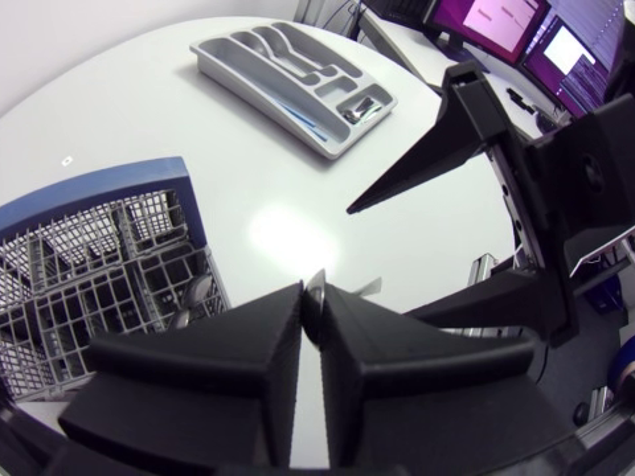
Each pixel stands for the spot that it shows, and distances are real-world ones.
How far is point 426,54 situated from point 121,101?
104.0 centimetres

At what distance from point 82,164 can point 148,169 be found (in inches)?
12.98

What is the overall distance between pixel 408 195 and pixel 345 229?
0.493 ft

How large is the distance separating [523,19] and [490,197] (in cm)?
110.5

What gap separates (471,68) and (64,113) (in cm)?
59.1

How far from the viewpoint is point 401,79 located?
720 mm

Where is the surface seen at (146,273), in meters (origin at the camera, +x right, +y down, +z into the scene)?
(-0.127, 0.028, 0.196)

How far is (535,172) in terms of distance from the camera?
0.111 metres

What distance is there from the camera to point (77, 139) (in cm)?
34.3

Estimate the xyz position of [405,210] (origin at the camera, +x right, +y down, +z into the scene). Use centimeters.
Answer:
(14.4, -4.3, 47.6)

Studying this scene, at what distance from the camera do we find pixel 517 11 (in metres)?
0.817

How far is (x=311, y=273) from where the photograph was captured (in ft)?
1.226

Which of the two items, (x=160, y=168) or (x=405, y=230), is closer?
(x=160, y=168)

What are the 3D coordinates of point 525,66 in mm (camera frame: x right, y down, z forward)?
(1090, -855, 1080)

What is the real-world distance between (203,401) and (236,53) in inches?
24.36

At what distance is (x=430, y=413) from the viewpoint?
0.037 meters

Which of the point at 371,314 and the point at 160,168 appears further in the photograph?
the point at 160,168

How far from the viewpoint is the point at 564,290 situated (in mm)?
111

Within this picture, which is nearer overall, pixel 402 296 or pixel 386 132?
pixel 402 296

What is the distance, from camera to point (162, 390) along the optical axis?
39mm

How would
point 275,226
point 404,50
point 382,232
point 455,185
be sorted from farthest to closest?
point 404,50 > point 455,185 > point 382,232 > point 275,226

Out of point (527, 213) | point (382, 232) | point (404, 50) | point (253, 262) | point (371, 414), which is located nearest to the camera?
point (371, 414)

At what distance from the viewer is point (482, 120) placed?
116 millimetres
